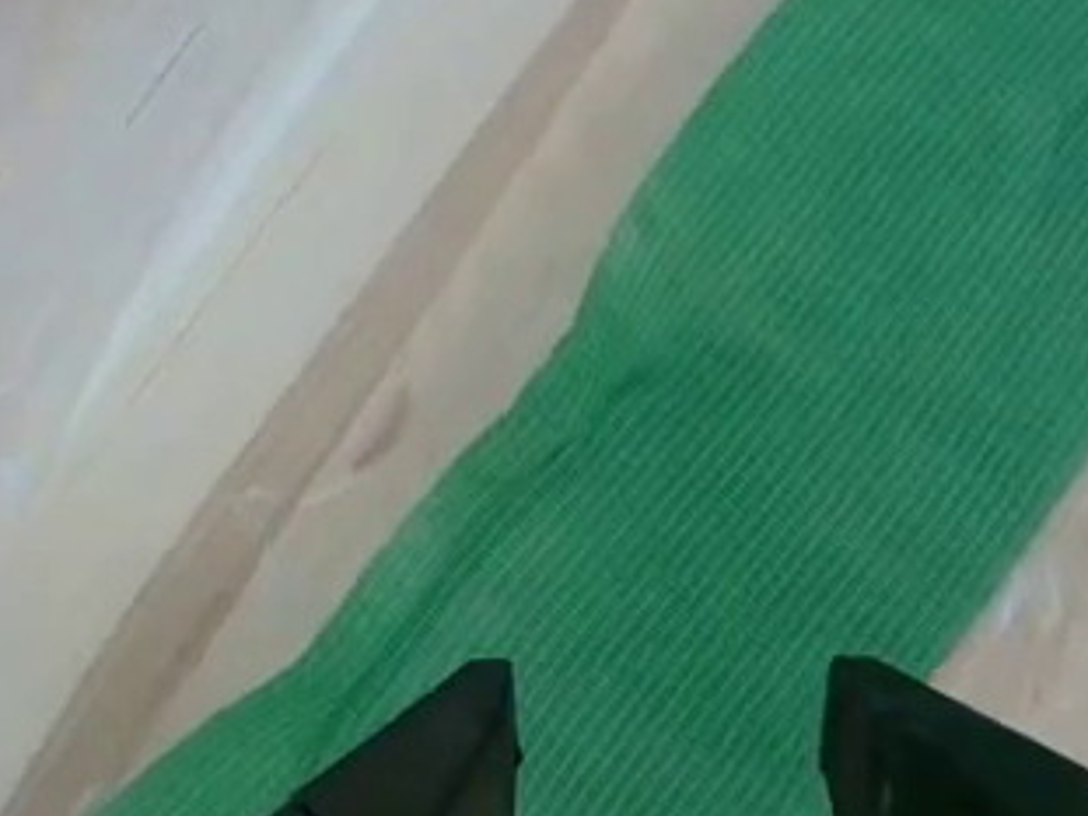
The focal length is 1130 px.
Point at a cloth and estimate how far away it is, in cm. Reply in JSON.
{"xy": [876, 334], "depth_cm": 21.9}
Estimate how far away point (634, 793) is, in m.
0.20
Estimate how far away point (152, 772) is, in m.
0.19
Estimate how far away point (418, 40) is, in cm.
23.3
